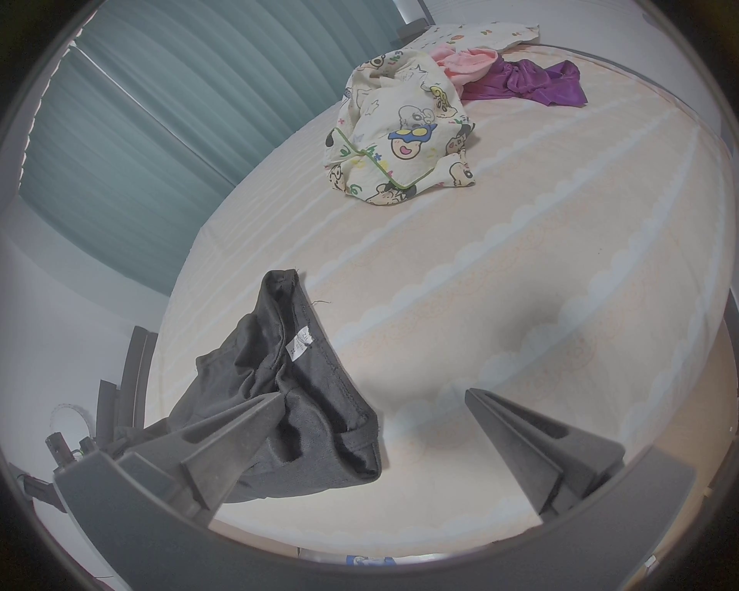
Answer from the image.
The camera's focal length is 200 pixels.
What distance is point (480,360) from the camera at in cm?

10.4 centimeters.

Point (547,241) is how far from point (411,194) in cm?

12.8 centimeters.

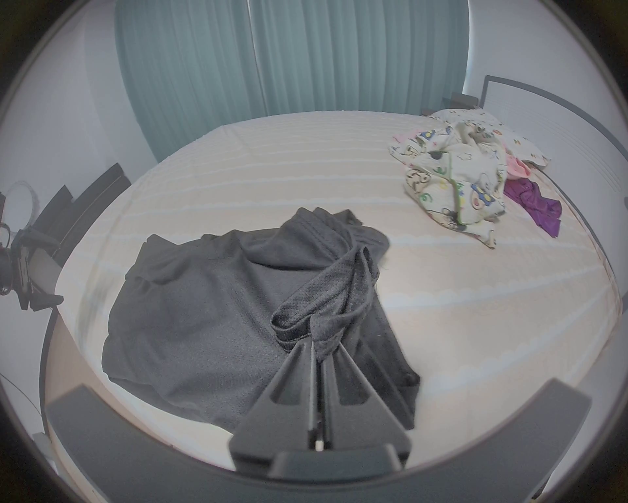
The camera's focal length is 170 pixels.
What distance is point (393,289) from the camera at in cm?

15.2 centimeters.

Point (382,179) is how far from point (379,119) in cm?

68.8 centimeters.

